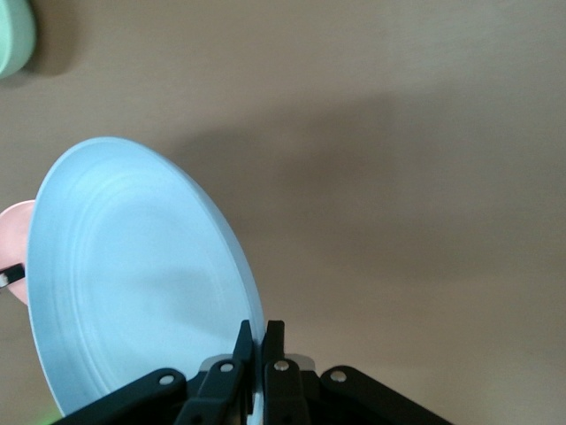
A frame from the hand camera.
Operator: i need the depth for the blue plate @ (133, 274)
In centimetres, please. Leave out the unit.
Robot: 21
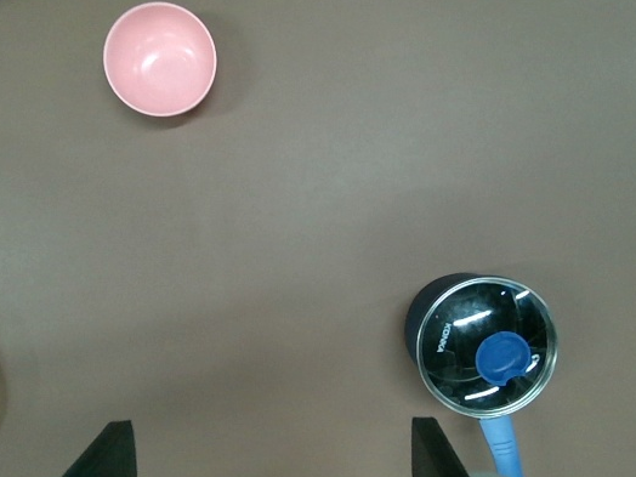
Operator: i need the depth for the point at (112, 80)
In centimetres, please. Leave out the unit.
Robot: 57
